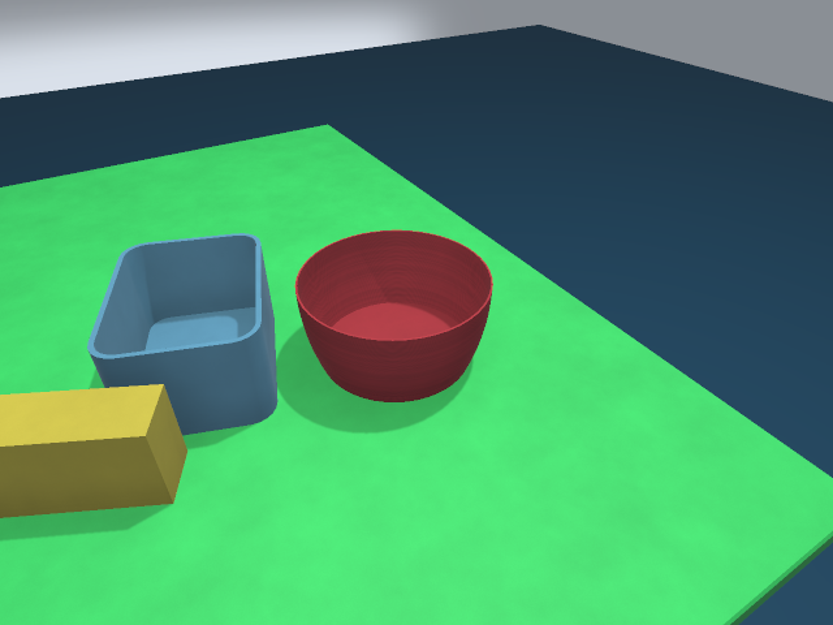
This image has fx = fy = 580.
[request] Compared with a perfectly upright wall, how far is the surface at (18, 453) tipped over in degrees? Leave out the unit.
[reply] 0
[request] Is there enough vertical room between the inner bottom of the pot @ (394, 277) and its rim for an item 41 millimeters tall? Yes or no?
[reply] yes
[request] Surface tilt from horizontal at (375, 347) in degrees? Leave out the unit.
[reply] 89
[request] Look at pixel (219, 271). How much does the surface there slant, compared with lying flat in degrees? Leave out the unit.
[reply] 90
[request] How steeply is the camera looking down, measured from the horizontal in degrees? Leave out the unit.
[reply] 37
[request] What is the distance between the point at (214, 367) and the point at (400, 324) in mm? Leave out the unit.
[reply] 203
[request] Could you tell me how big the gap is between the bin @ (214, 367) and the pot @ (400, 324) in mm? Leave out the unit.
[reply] 28
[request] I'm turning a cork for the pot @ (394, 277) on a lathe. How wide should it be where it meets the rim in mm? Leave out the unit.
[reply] 170
